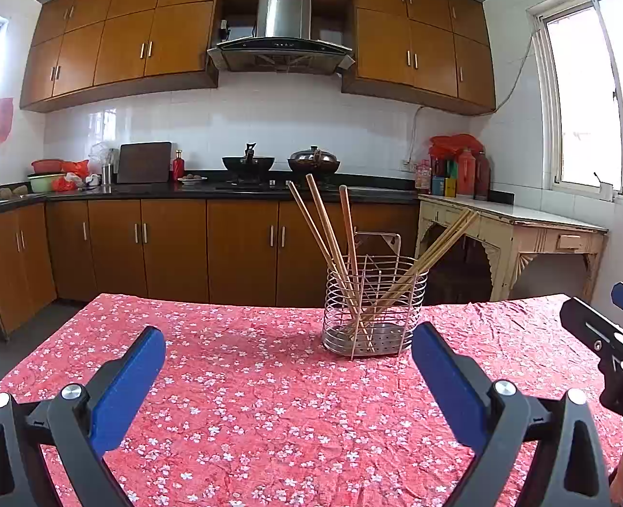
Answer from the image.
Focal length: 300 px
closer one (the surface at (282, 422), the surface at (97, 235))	surface at (282, 422)
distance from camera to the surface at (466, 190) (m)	1.75
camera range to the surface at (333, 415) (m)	0.29
